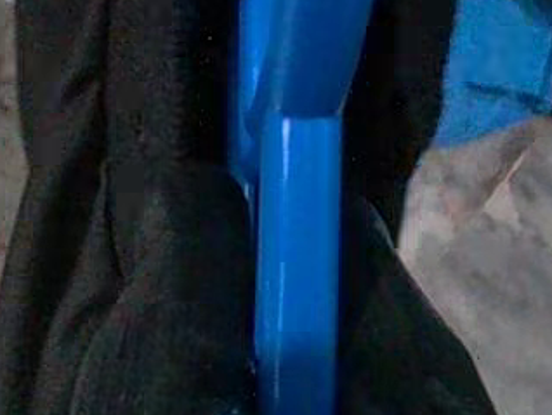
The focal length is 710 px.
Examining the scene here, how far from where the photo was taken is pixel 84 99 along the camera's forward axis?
0.12 metres

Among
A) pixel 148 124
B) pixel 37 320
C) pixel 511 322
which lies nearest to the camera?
pixel 148 124

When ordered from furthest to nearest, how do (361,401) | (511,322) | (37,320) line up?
(511,322) > (37,320) > (361,401)

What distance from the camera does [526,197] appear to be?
1.30 metres

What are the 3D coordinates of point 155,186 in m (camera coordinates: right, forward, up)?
(-0.015, 0.087, 0.003)

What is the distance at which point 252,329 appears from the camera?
6.3 cm

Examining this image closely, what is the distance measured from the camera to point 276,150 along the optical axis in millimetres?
61

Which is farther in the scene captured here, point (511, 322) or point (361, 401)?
point (511, 322)

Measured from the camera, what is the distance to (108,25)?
10.9cm

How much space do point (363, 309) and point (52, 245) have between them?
0.07 metres

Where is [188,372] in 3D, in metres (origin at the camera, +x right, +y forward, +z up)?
(-0.007, 0.058, -0.014)

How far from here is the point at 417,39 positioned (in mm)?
80

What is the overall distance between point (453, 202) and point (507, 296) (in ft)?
0.62

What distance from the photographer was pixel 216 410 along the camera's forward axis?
57 mm

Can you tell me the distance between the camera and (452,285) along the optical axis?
3.646ft

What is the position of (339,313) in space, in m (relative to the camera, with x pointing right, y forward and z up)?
(0.006, 0.065, -0.010)

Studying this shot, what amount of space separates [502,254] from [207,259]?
1.18 meters

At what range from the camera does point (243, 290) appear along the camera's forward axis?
66 millimetres

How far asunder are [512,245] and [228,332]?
121.3 centimetres

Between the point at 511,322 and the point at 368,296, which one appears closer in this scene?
the point at 368,296
